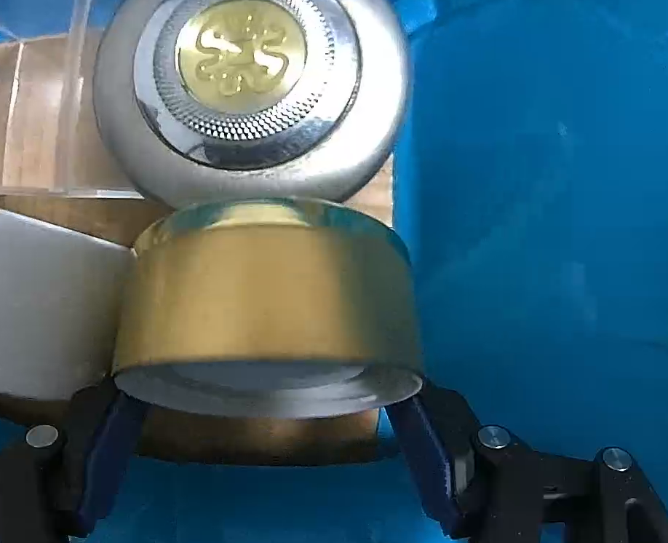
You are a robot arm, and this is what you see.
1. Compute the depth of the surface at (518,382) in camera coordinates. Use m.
The camera is 0.101 meters from the surface at (518,382).
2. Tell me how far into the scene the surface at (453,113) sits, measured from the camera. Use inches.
Around 4.5 inches.
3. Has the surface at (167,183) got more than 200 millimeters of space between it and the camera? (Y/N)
N
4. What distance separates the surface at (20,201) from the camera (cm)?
12.0 centimeters, roughly.
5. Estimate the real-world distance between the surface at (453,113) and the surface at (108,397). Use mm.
Somewhere around 111 millimeters.
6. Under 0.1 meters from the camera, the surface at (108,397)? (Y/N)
Y
